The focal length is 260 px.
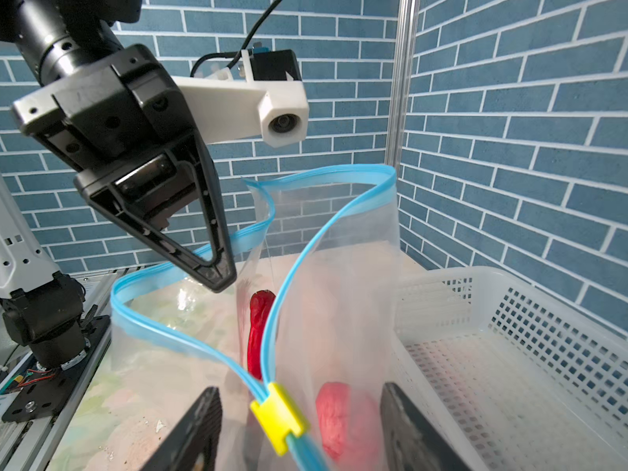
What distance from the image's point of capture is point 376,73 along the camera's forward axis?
2.377ft

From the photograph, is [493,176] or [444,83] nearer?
[493,176]

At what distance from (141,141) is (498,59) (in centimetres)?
60.4

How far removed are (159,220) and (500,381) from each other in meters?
0.491

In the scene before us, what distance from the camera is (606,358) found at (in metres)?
0.343

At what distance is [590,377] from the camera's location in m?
0.358

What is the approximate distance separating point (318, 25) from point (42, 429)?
0.860 metres

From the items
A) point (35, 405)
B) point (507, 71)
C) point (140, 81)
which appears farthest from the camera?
point (507, 71)

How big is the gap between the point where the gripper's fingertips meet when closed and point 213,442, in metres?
0.029

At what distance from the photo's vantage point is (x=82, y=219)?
2.043ft

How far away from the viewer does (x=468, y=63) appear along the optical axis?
560 mm

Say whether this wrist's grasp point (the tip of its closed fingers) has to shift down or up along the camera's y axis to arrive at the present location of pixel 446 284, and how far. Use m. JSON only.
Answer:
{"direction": "down", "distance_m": 0.026}

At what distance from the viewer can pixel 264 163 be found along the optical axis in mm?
709

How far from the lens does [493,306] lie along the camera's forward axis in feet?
1.568

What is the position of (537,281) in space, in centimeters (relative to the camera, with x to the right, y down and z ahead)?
(37.8, 7.3, 47.6)

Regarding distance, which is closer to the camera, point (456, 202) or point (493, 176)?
point (493, 176)

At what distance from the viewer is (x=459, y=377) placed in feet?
1.341

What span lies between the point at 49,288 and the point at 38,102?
385mm

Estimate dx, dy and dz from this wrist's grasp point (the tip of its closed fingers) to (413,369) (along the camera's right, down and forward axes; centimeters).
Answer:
(11.9, 8.8, 21.1)

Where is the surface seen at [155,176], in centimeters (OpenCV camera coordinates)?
(-8.2, -2.8, 13.4)

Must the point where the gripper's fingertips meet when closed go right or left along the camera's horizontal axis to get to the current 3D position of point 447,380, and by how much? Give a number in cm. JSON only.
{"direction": "right", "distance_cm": 20.5}

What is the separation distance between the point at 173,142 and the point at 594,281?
552mm

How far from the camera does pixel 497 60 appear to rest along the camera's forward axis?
505mm

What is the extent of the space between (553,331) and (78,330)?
2.415 feet

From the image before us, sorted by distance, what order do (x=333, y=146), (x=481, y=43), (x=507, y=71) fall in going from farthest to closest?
(x=333, y=146) > (x=481, y=43) > (x=507, y=71)

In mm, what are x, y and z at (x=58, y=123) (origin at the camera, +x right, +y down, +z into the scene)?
(-110, -45, 108)

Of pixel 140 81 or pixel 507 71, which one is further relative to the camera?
pixel 507 71
